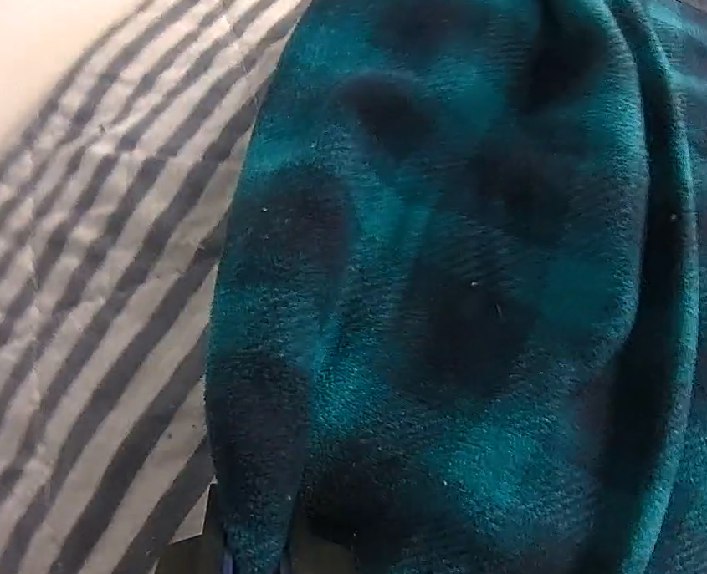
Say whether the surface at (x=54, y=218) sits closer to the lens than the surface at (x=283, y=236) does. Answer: No
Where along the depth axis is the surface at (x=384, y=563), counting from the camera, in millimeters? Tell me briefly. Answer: Around 101 mm.
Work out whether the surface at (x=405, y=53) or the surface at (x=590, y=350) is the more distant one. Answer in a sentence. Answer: I'd go with the surface at (x=405, y=53).
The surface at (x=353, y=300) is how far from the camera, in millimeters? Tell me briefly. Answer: Roughly 120 mm from the viewpoint.
